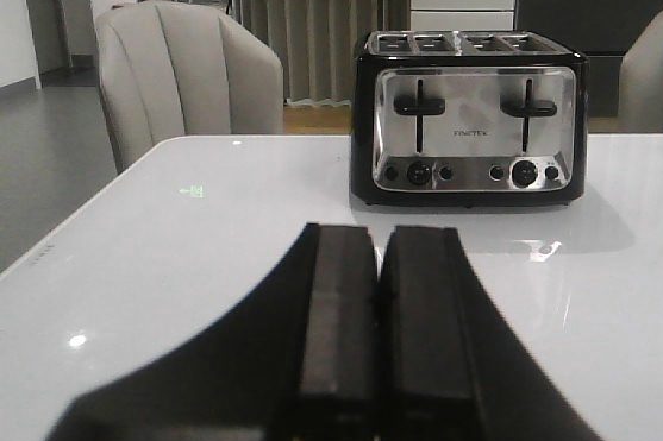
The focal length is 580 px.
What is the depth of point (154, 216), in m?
0.646
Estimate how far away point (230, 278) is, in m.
0.519
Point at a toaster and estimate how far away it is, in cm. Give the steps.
Position in the image: (469, 119)
Edges: (352, 116), (585, 120)
Size in pixels = √((585 - 352)² + (120 - 116)²) = 233 px
Real size ≈ 25.0 cm
Distance = focal length × real size / size in pixels = 580 × 25.0 / 233 = 62.2 cm
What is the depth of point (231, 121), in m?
1.668
